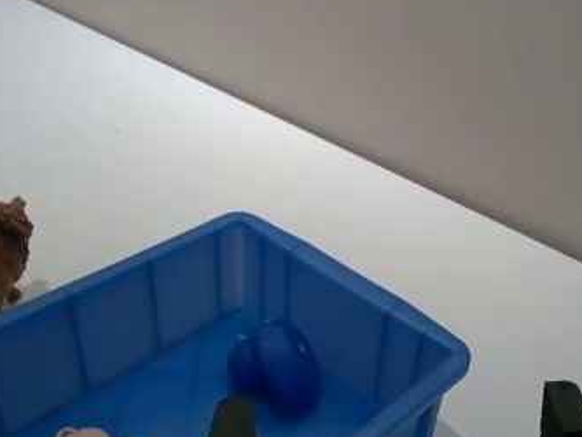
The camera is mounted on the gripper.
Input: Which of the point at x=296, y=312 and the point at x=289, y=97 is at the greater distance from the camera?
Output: The point at x=289, y=97.
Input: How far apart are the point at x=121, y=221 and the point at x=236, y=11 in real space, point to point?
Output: 0.284m.
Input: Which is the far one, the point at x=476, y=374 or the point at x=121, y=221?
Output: The point at x=121, y=221.
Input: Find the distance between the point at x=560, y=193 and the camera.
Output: 0.530m.
